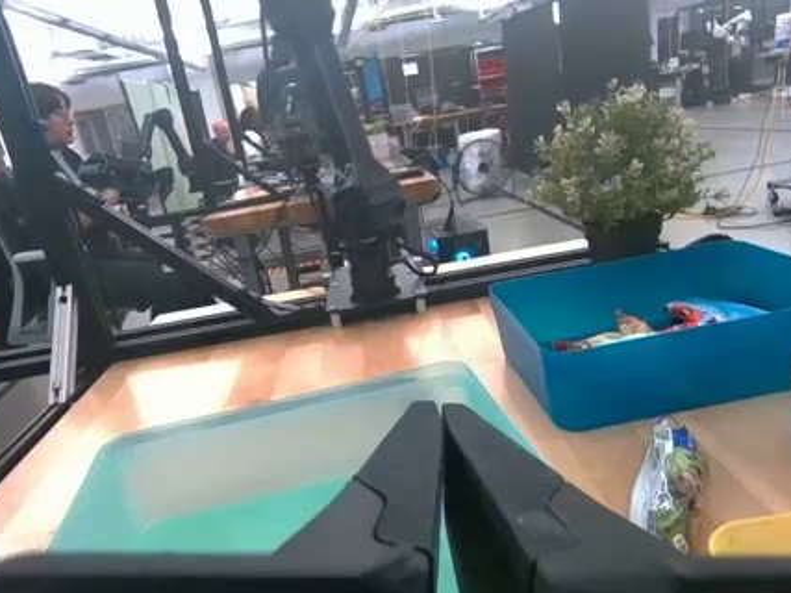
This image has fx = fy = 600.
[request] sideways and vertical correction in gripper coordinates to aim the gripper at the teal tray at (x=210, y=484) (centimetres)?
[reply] left by 14.9 centimetres, then down by 21.3 centimetres
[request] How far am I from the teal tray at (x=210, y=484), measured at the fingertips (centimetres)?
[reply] 39.2 centimetres
